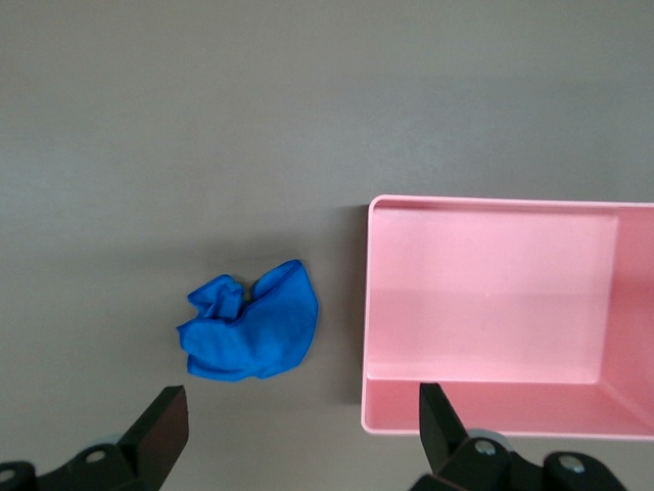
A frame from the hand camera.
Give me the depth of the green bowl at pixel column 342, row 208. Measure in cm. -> not in frame
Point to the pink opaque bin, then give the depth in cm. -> column 491, row 297, 48.1 centimetres
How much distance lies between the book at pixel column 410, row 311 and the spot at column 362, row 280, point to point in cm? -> no book in this image
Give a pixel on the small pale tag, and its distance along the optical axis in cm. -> not in view
